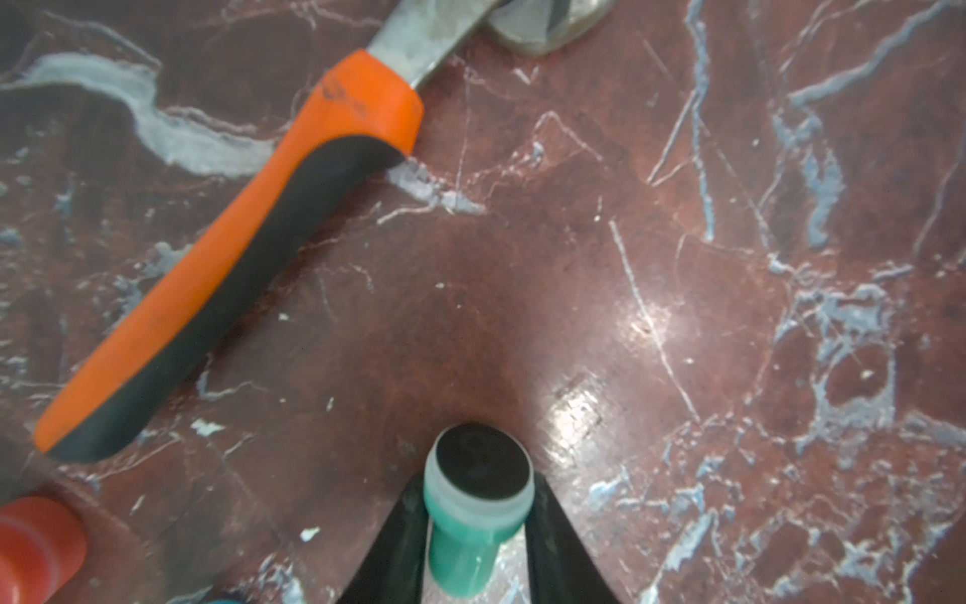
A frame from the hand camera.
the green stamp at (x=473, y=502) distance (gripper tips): 0.023m
